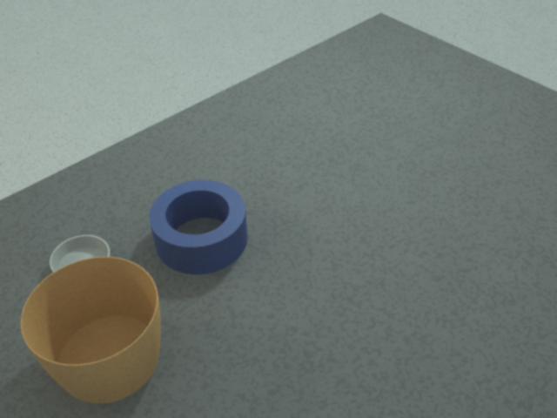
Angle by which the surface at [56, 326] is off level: 80°
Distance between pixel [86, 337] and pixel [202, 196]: 8.6 in
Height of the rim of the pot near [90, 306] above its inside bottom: 3.3 in
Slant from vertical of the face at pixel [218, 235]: 89°
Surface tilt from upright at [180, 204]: 0°
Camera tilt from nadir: 46°
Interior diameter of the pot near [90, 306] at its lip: 5.0 in
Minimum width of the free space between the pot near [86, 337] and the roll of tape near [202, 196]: 2.8 in
